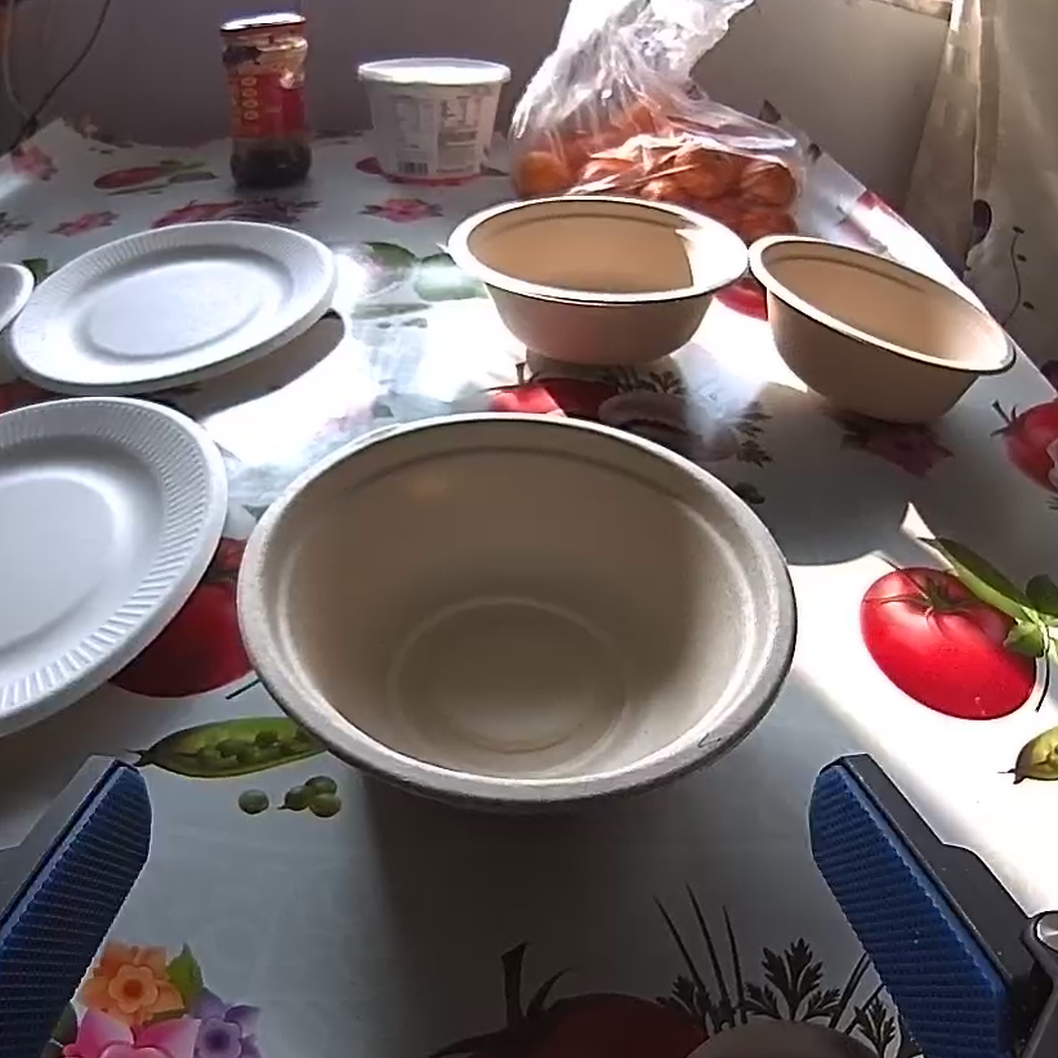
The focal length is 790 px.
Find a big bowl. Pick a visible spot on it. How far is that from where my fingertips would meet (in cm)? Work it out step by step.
Where the fingertips would meet: pixel (481, 752), depth ≈ 12.9 cm
Big bowl: pixel (516, 614), depth ≈ 23.5 cm
Ahead = object depth − fingertip depth = 23.5 − 12.9 = 10.6 cm
Right of the fingertips ≈ 1.1 cm
Down from the fingertips ≈ -1.3 cm
Total distance = √(ahead² + right² + down²) = √(10.6² + 1.1² + (-1.3)²) = 10.7 cm
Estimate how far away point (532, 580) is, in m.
0.24
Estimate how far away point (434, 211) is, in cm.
51.4
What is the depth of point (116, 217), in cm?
52.4
